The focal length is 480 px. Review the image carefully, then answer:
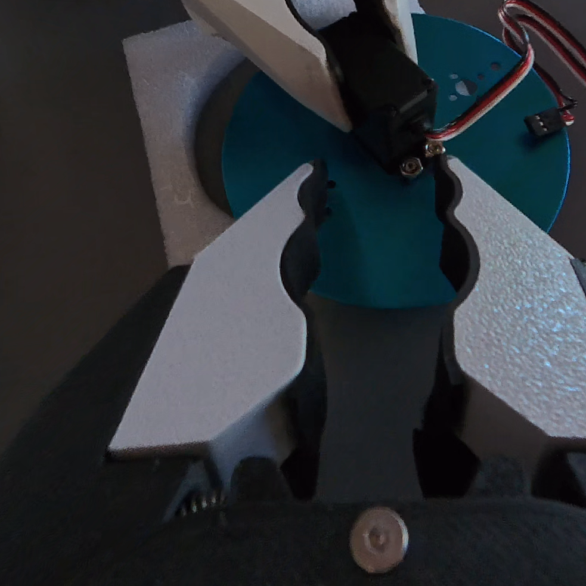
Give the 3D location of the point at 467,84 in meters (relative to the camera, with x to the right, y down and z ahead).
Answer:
(0.064, -0.077, 0.157)

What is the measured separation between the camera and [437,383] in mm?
148

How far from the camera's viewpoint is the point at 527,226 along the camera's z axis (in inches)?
3.72

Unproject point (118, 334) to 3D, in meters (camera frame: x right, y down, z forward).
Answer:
(-0.027, 0.005, 0.088)

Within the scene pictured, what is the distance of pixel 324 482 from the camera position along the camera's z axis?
15.0 cm

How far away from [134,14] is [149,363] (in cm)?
19.2

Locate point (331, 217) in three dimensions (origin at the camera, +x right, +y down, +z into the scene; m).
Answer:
(0.014, -0.026, 0.154)

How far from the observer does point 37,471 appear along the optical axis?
73 millimetres

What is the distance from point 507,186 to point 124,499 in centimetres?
13.2

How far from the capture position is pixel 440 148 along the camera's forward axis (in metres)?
0.14

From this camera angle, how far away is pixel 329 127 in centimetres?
16.3

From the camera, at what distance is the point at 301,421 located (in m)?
0.08

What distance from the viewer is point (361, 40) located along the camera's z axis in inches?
5.30

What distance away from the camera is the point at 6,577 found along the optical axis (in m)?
0.06
